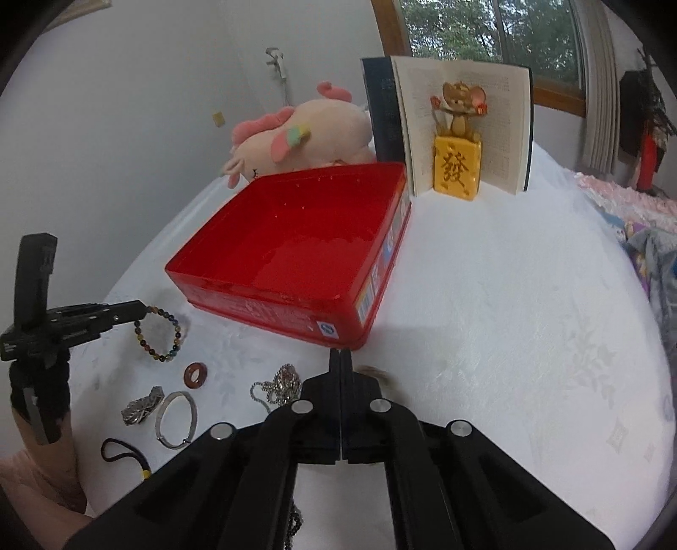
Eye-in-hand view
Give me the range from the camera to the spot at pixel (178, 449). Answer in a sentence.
The spot at pixel (178, 449) appears at a camera distance of 17.5cm.
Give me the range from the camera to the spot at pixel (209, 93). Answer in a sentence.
The spot at pixel (209, 93) appears at a camera distance of 111.4cm.
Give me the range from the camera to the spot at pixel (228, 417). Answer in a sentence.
The spot at pixel (228, 417) appears at a camera distance of 19.3cm.
